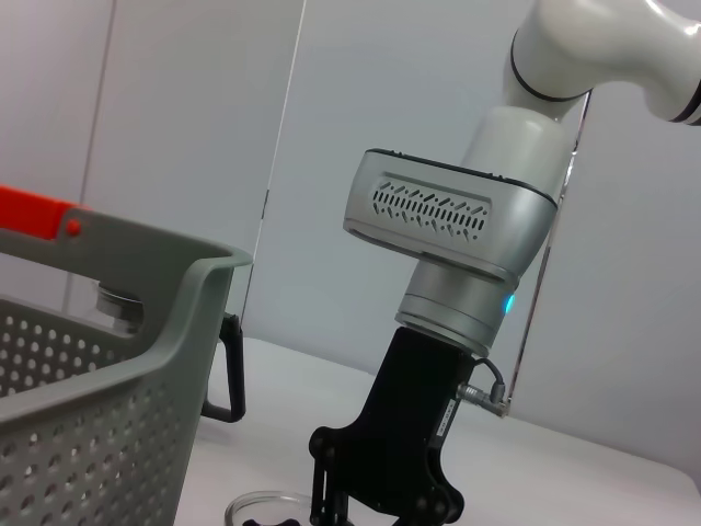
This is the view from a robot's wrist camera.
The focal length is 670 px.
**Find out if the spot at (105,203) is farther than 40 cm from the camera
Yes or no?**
Yes

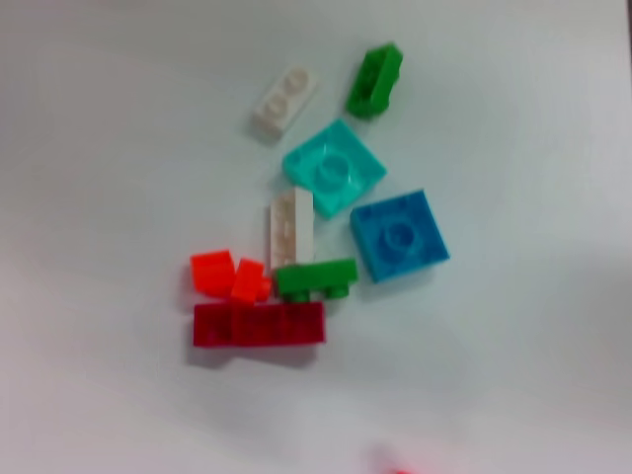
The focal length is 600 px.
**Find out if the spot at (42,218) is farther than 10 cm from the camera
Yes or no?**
Yes

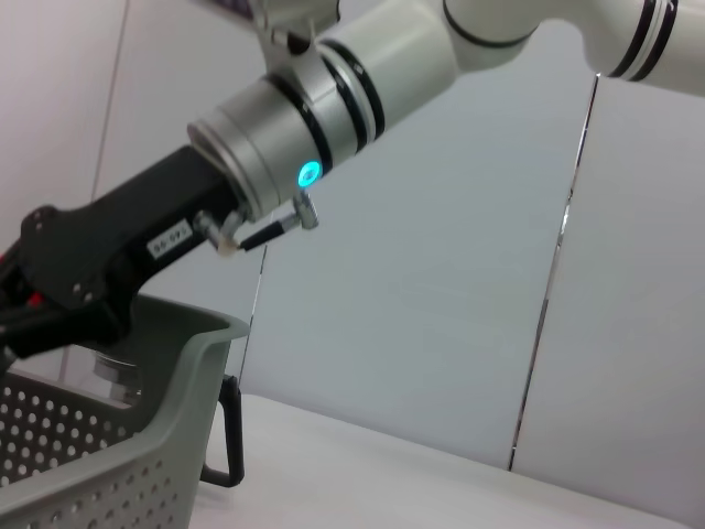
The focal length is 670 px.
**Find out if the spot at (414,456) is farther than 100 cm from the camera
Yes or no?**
No

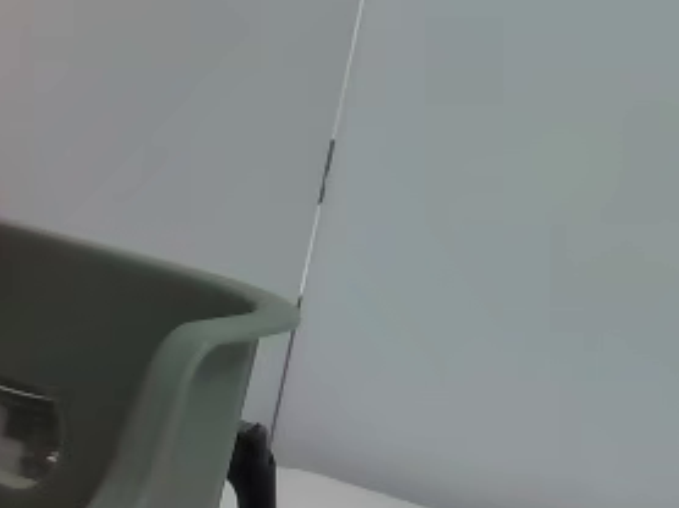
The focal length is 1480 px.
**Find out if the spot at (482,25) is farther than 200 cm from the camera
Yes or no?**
No

